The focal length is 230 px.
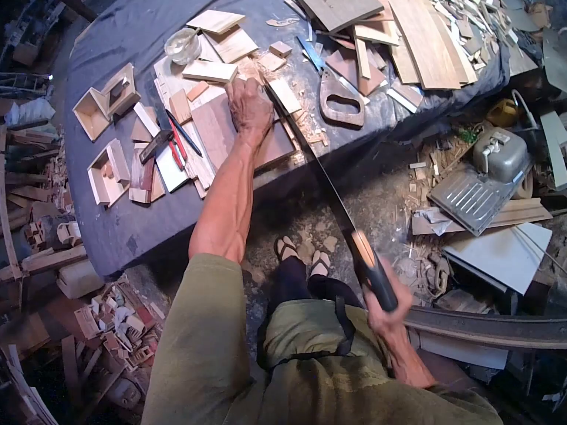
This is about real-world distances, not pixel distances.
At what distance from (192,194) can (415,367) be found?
57.0 cm

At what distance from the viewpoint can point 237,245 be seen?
0.28 meters

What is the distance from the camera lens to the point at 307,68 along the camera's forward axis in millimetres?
461

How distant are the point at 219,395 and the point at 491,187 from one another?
147.9cm

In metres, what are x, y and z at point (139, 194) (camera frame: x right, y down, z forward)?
(-0.347, -0.042, 0.465)

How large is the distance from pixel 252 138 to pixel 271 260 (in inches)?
39.17

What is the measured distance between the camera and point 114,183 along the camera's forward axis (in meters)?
0.49

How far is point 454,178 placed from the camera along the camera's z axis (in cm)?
109.9

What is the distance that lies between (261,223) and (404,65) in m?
1.05

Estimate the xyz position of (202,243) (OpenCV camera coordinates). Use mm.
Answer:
(-95, 36, 251)

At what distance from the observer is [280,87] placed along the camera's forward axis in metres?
0.42

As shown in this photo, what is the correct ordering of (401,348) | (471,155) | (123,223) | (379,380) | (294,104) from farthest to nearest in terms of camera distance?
(471,155) > (123,223) > (294,104) > (401,348) > (379,380)

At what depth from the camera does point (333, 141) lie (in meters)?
0.47

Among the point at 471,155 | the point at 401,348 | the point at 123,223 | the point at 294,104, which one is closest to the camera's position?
the point at 401,348

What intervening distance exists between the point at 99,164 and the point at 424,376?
0.91 m

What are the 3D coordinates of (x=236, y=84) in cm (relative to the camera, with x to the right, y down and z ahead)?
(-9.2, -24.2, 37.7)

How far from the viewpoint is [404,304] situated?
0.919 ft

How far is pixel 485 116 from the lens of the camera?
106.0 centimetres

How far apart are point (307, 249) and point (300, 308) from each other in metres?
0.71

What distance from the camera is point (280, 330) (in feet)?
1.66

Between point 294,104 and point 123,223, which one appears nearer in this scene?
point 294,104

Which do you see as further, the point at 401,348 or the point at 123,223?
the point at 123,223
